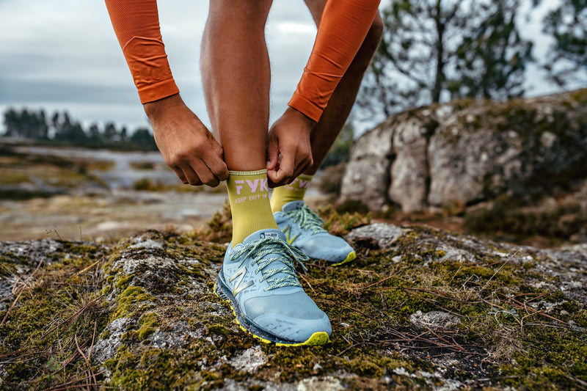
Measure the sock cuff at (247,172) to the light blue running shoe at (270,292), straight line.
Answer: roughly 8.1 in
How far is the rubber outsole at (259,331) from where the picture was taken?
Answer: Somewhere near 23.6 in.
